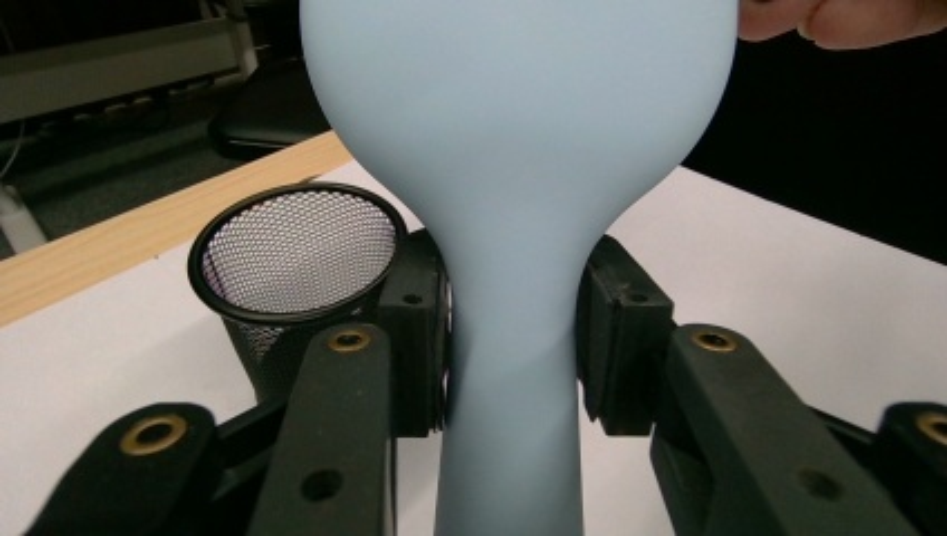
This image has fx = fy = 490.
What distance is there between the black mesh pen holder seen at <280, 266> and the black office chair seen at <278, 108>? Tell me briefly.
Approximately 84.8 centimeters.
